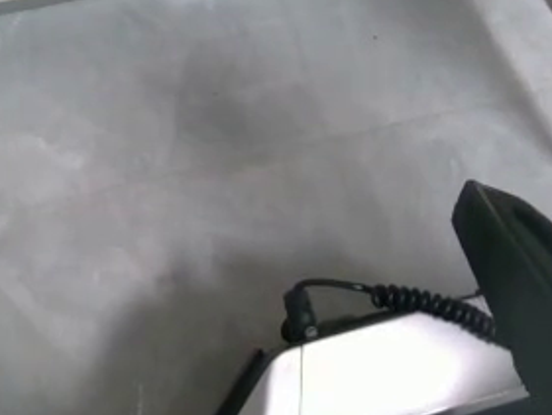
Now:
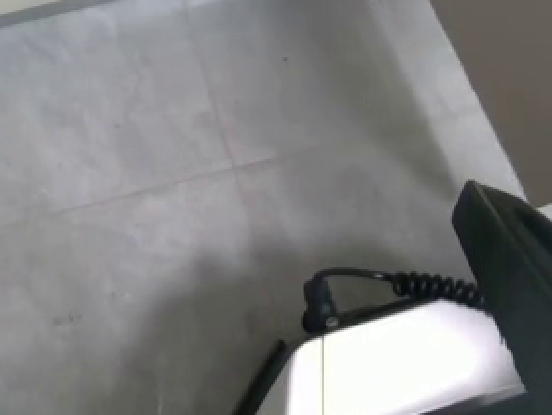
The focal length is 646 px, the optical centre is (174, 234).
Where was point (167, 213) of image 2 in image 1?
[264, 181]
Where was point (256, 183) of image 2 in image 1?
[349, 155]
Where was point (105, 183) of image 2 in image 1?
[203, 150]
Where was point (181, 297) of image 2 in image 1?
[279, 263]
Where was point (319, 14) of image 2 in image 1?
out of view
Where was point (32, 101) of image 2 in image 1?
[132, 68]
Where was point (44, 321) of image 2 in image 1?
[145, 283]
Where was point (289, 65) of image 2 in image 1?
[379, 43]
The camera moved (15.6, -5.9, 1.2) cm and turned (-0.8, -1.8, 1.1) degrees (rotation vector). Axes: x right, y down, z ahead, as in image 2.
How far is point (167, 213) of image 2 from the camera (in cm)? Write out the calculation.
In image 1: (264, 181)
Lens distortion: small
Corrected for the turn = (264, 181) rotated by (0.8, 1.8, -1.1) degrees = (284, 170)
Parallax in x = 284 - 167 = 117 px
Pixels from centre = 284 - 174 = 110 px
Depth = (focal length * move right - pixels from centre * move ahead) / parallax = (646 * 15.6 - 110 * 1.2) / 117 = (10077.6 - 132) / 117 = 9945.6 / 117 = 85.0 cm
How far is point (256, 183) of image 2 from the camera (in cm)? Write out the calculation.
In image 1: (349, 155)
Lens distortion: small
Corrected for the turn = (349, 155) rotated by (0.8, 1.8, -1.1) degrees = (370, 141)
Parallax in x = 370 - 256 = 114 px
Pixels from centre = 370 - 174 = 196 px
Depth = (focal length * move right - pixels from centre * move ahead) / parallax = (646 * 15.6 - 196 * 1.2) / 114 = (10077.6 - 235.2) / 114 = 9842.4 / 114 = 86.3 cm
